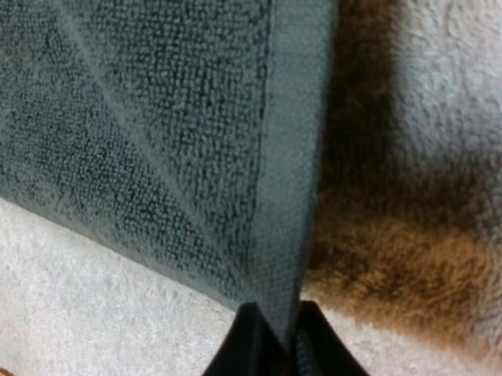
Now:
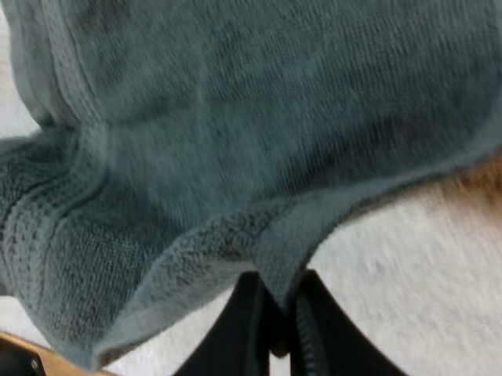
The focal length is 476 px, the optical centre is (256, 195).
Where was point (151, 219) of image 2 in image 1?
out of view
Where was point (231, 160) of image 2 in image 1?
out of view
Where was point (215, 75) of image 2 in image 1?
out of view
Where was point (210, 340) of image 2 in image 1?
on the gripper
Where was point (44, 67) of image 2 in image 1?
out of view
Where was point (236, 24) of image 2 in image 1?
out of view
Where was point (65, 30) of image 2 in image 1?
out of view
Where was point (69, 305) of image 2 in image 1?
out of view
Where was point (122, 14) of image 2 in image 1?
out of view
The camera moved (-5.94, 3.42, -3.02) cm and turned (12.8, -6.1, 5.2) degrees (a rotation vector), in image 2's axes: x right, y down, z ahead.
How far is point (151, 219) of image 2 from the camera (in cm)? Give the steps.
In image 1: out of view, so can't triangulate
Estimated depth ~ 17.4 cm
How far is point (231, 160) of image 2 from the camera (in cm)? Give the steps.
In image 1: out of view, so can't triangulate
Estimated depth ~ 16.3 cm
